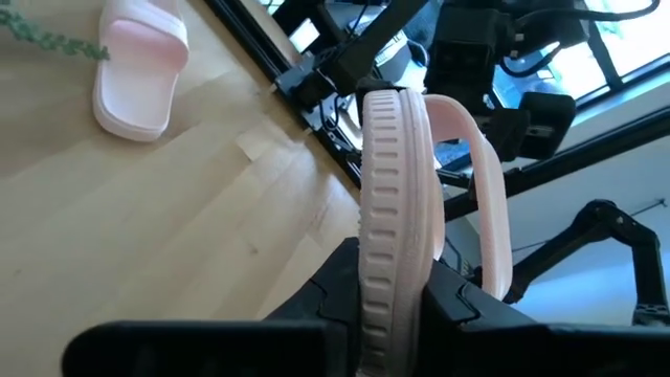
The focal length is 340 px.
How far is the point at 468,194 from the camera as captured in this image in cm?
66.9

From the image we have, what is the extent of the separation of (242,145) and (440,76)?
33.4 centimetres

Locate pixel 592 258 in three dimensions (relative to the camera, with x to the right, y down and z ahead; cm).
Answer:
(239.4, 62.6, 316.7)

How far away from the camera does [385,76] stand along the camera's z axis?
936mm

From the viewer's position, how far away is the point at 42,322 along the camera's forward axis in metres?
0.280

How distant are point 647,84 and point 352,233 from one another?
3211 mm

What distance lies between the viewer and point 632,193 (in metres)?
2.817

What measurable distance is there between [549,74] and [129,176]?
3448mm

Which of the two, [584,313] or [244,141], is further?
[584,313]

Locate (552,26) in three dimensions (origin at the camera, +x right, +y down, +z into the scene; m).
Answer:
(0.191, -0.148, 0.300)

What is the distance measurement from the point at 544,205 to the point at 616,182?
0.561m

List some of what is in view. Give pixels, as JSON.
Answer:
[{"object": "strap", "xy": [492, 209]}]

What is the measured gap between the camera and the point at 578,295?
3126 mm

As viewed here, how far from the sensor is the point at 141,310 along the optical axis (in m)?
0.338

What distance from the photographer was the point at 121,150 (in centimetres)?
38.8

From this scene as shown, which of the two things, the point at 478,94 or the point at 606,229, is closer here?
the point at 478,94

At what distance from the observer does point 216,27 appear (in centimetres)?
60.9

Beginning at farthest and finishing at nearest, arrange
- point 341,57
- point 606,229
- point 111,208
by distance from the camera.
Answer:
point 606,229 > point 341,57 > point 111,208
